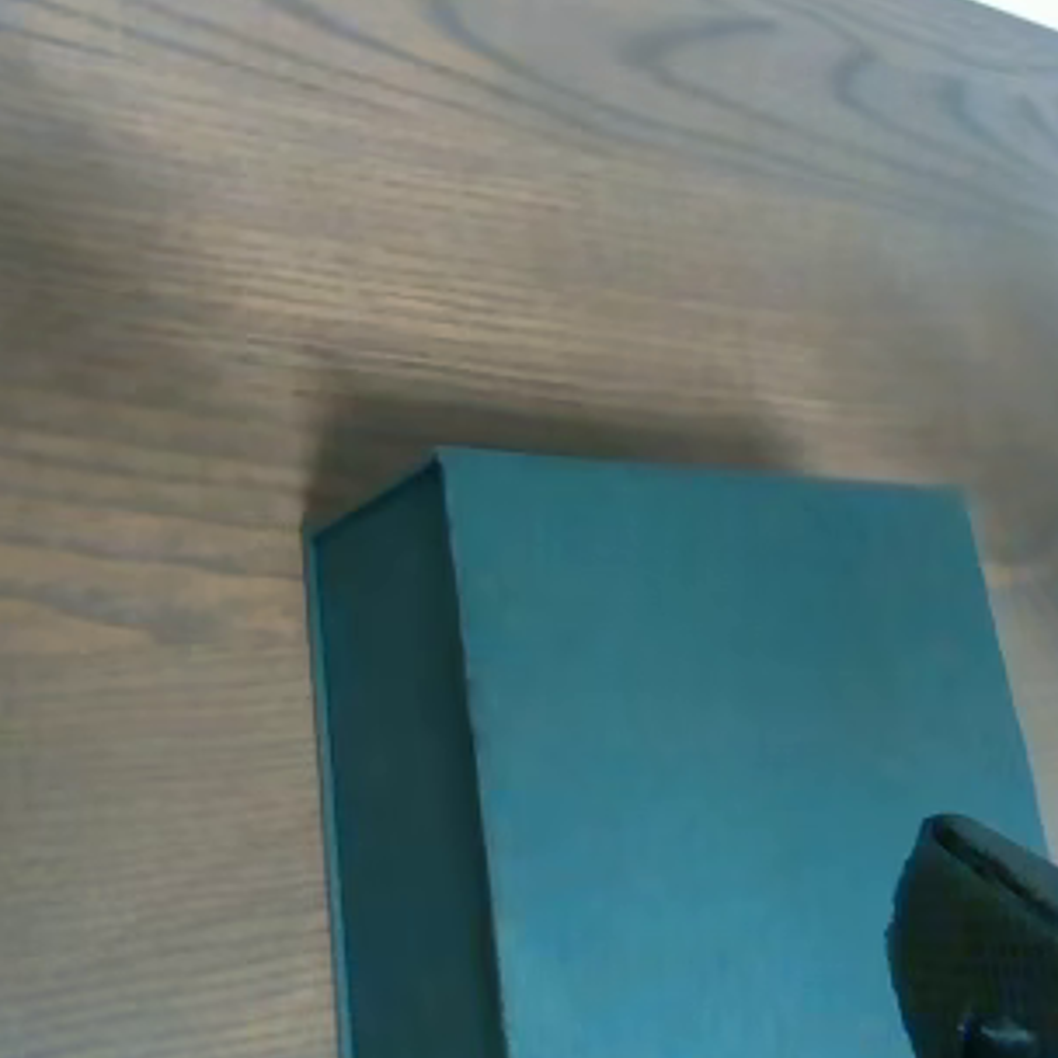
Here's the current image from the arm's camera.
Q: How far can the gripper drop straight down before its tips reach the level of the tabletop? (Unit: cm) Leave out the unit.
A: 21.2
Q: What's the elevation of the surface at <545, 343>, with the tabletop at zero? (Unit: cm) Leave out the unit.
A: 0.0
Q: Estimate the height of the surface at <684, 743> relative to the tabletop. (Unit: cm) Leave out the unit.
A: 8.2
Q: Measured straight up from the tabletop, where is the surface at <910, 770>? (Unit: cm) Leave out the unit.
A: 8.2
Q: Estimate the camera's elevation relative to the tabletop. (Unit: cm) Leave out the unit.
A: 30.2
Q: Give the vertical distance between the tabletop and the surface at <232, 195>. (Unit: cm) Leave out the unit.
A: 0.0
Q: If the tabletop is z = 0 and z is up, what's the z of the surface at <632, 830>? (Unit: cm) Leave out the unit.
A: 8.2
